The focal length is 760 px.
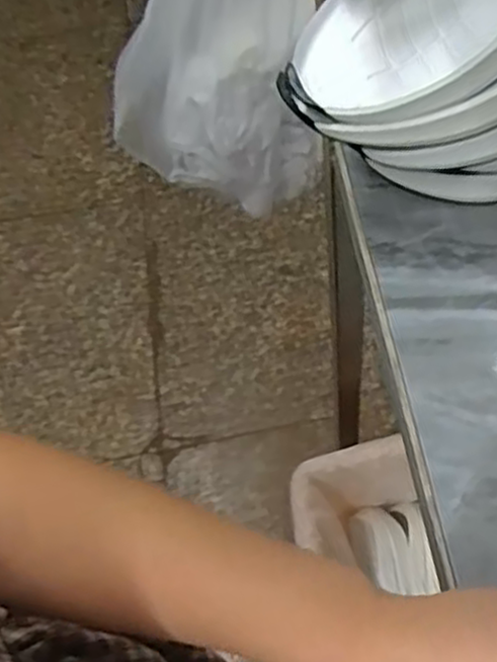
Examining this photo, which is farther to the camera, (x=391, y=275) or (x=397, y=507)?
(x=397, y=507)

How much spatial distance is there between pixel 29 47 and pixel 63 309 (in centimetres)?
89.0

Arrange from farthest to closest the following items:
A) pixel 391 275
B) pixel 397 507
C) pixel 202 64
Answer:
pixel 397 507
pixel 202 64
pixel 391 275

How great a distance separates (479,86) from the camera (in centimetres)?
39.8

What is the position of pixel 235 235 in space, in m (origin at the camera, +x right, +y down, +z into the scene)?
(-0.022, -0.218, 1.749)

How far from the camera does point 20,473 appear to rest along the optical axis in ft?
1.144

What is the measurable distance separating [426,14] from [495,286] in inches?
6.53

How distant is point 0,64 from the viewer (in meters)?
2.017

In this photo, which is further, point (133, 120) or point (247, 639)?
point (133, 120)

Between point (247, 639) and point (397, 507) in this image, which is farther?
point (397, 507)

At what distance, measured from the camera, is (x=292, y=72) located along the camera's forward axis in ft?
1.397

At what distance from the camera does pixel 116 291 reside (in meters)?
1.700

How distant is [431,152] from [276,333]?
1.173 meters

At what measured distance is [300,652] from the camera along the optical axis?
317 mm

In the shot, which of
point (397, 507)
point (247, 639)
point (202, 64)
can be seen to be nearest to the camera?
point (247, 639)

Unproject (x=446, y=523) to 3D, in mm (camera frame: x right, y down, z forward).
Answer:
(106, 102, 391)

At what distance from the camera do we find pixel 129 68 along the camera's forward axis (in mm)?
562

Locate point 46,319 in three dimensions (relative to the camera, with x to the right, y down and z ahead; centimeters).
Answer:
(-41.0, -2.5, 167.8)

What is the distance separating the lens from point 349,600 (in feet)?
1.064

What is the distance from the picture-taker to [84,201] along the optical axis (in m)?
1.859

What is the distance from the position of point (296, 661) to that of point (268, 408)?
3.892 feet

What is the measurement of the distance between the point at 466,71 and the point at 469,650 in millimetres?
286

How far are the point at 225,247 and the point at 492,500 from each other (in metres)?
1.377
